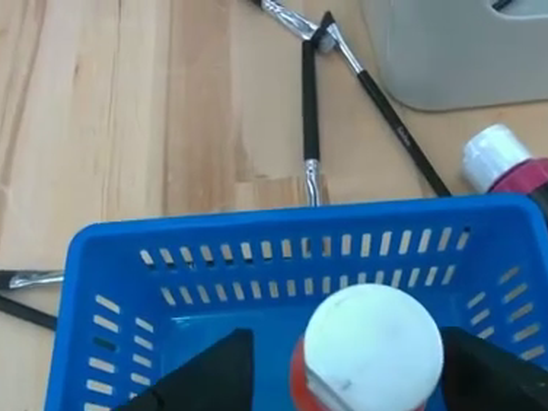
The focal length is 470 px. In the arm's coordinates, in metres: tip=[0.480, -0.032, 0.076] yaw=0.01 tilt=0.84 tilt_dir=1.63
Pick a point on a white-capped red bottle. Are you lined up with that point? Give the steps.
White-capped red bottle: pixel (362, 362)
Where the gripper would land if lowered straight down: (354, 349)
Error right in the picture ≈ 0.000 m
Error up in the picture ≈ -0.009 m
Picture right, in the arm's axes = (cos(yaw), sin(yaw)) = (cos(0.01), sin(0.01)) = (1.000, 0.010)
Picture up, in the arm's axes = (-sin(yaw), cos(yaw)) = (-0.010, 1.000)
Move = error right * picture right + error up * picture up = 0.000 * (1.000, 0.010) + (-0.009) * (-0.010, 1.000) = (0.000, -0.009) m
Goal = tip + move = (0.480, -0.032) + (0.000, -0.009) = (0.480, -0.041) m
Length of the move = sqrt(0.000^2 + (-0.009)^2) = 0.009 m
Lined up (within 0.02 m)? 0.009 < 0.02, so yes
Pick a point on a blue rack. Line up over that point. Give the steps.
Blue rack: pixel (277, 270)
Where the gripper would land if lowered straight down: (354, 349)
Error right in the picture ≈ -0.027 m
Error up in the picture ≈ 0.047 m
Picture right, in the arm's axes = (cos(yaw), sin(yaw)) = (cos(0.01), sin(0.01)) = (1.000, 0.010)
Picture up, in the arm's axes = (-sin(yaw), cos(yaw)) = (-0.010, 1.000)
Move = error right * picture right + error up * picture up = -0.027 * (1.000, 0.010) + 0.047 * (-0.010, 1.000) = (-0.027, 0.047) m
Goal = tip + move = (0.480, -0.032) + (-0.027, 0.047) = (0.453, 0.015) m
Length of the move = sqrt((-0.027)^2 + 0.047^2) = 0.054 m
Lined up to begin with (within 0.02 m)? 0.054 >= 0.02, so no
